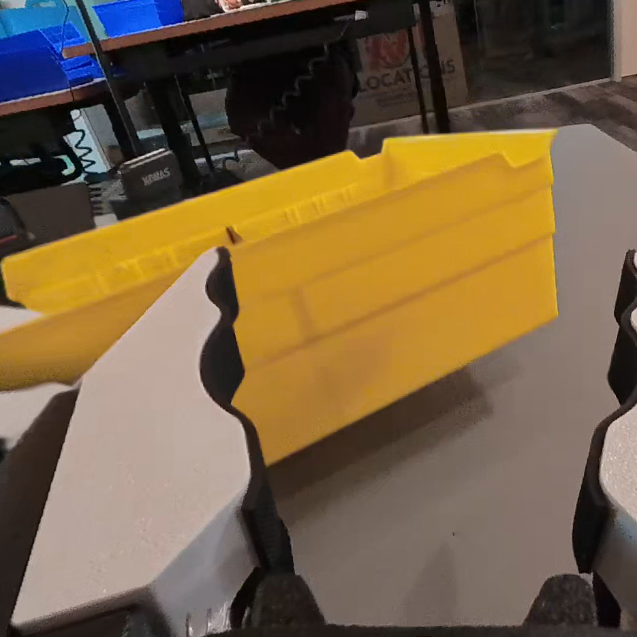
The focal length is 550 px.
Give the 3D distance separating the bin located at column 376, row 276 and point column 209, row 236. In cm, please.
About 20.4 centimetres.
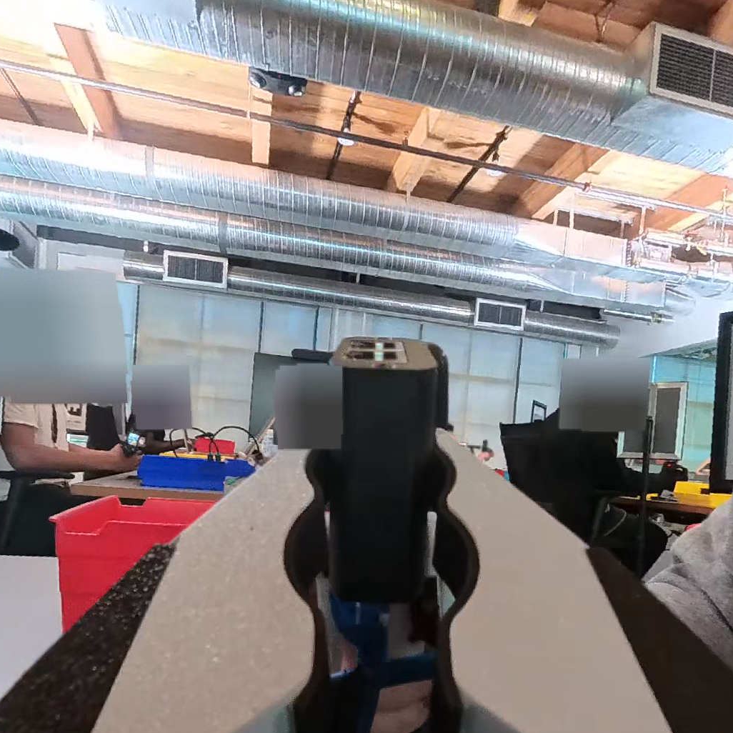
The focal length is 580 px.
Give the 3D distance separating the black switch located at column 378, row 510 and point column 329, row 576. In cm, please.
About 2.0 centimetres.
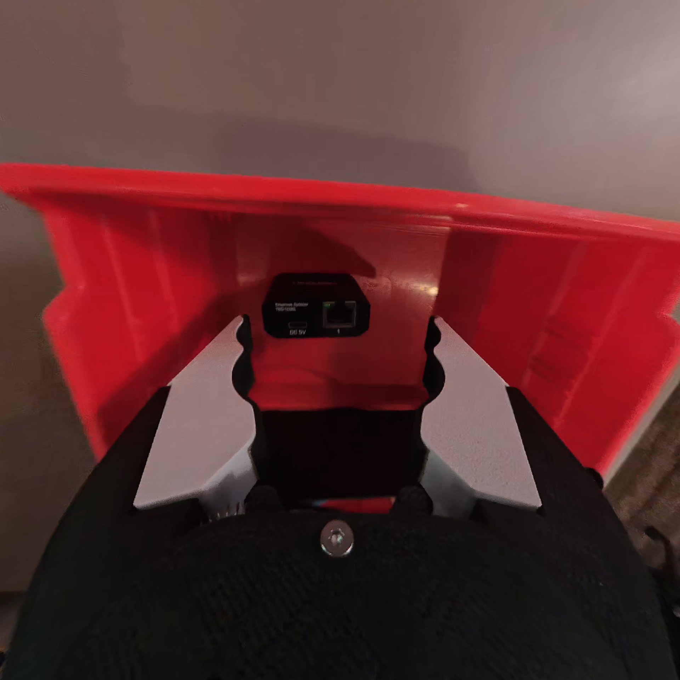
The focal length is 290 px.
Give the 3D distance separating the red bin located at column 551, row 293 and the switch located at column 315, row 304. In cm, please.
About 12.5 centimetres.
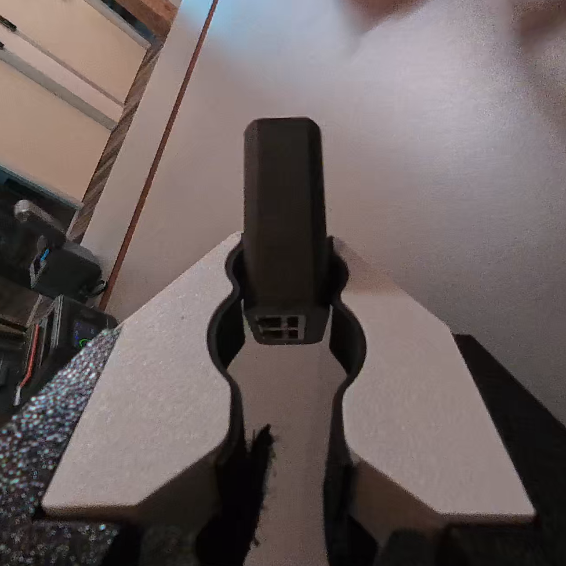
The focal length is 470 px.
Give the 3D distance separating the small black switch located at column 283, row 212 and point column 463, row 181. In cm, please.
About 9.3 centimetres.
